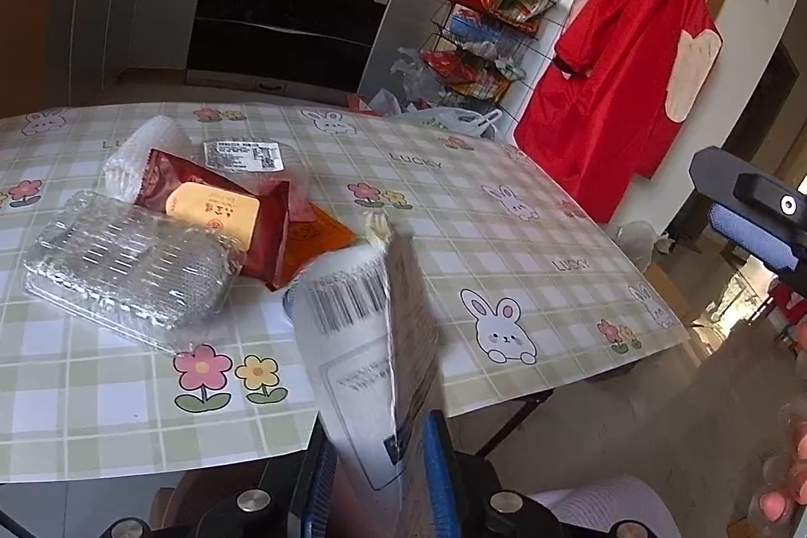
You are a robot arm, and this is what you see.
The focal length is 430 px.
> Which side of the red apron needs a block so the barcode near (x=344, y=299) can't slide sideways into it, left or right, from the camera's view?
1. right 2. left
2
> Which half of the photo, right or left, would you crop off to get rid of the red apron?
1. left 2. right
2
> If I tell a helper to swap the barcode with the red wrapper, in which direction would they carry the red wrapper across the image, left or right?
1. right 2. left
1
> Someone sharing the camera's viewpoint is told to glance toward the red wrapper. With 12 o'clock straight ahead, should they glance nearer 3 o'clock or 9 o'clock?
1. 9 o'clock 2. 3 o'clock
1
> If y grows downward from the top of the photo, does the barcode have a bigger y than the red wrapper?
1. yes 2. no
1
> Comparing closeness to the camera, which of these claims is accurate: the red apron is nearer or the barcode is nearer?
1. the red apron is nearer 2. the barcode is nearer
2
